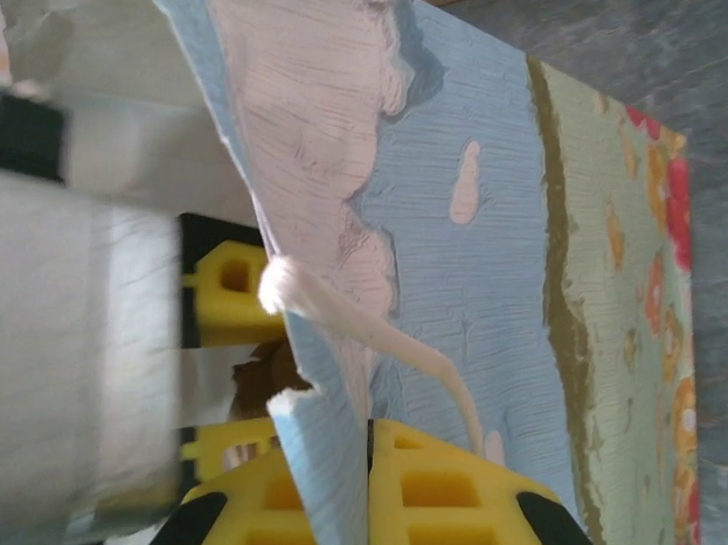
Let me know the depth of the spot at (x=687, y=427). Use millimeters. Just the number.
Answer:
238
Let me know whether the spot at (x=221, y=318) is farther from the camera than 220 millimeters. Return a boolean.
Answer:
False
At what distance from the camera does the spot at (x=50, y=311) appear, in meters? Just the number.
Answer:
0.050
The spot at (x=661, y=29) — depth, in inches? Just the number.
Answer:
11.2
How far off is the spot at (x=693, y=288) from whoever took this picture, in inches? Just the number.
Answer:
10.2
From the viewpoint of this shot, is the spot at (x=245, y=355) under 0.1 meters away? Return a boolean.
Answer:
False
